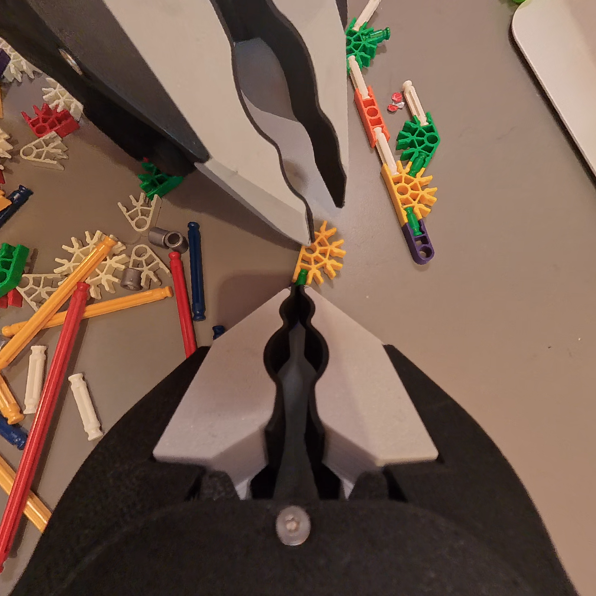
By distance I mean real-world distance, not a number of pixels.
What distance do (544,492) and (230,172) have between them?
0.194m

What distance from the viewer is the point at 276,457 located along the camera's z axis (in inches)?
5.32

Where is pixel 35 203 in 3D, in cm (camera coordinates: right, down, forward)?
(-15.3, -5.4, 17.8)

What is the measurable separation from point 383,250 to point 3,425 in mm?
209

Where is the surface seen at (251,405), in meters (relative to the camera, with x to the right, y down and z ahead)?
(-0.012, 0.027, 0.073)

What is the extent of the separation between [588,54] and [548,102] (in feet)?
0.133

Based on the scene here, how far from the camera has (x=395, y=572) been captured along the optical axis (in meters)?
0.042

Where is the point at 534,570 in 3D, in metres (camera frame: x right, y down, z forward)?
(0.038, 0.044, 0.045)

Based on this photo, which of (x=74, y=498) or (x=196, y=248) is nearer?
(x=74, y=498)

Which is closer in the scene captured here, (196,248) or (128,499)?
(128,499)

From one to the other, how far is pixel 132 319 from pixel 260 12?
5.48 inches

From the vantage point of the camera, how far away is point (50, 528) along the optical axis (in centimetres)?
4.9

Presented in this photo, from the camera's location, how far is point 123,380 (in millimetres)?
150

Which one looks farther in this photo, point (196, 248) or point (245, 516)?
point (196, 248)

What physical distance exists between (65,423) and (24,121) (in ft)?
0.610

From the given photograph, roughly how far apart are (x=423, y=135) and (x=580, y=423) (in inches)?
6.80

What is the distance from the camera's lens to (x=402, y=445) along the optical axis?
64 millimetres

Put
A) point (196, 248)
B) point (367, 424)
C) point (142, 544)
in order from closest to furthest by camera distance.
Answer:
point (142, 544) < point (367, 424) < point (196, 248)

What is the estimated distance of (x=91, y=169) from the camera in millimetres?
183

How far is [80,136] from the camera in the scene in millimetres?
190

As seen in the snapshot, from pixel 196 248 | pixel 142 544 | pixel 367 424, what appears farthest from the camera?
pixel 196 248

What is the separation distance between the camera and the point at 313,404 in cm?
7.5

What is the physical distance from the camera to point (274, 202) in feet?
0.397
